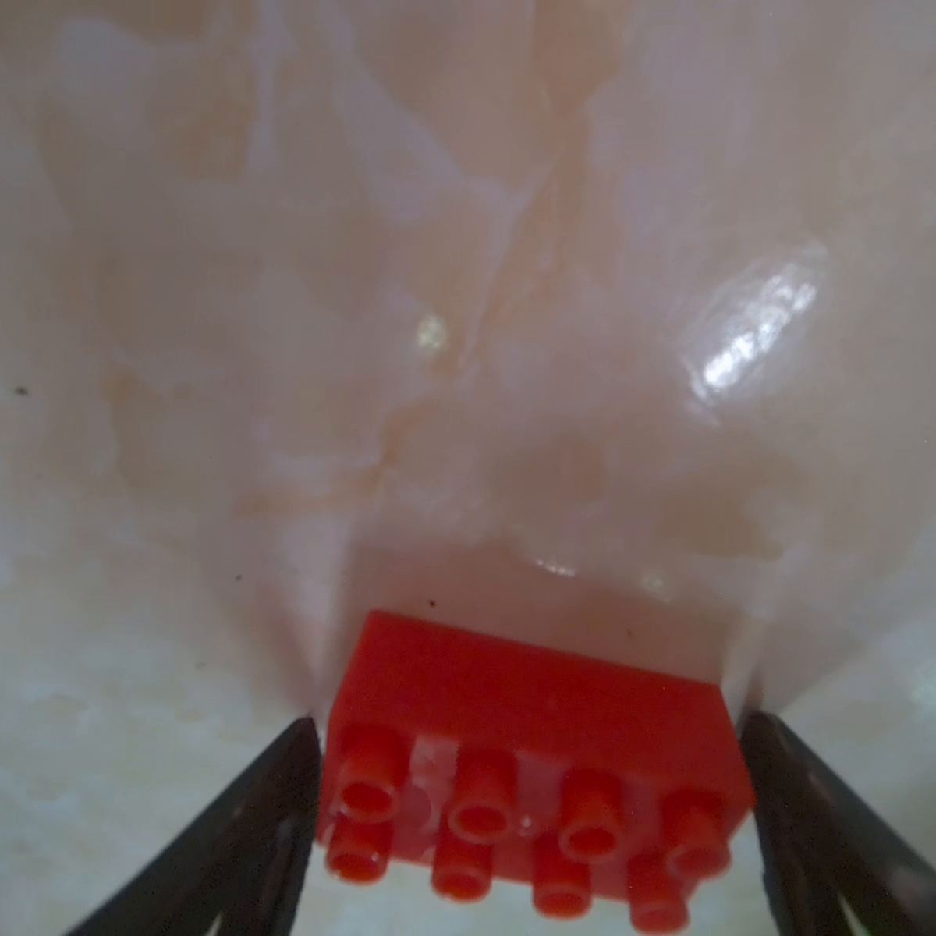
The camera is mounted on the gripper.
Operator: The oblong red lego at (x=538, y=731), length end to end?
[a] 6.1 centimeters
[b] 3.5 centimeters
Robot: [a]
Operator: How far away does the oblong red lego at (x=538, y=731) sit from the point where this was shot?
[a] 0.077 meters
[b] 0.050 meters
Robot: [a]
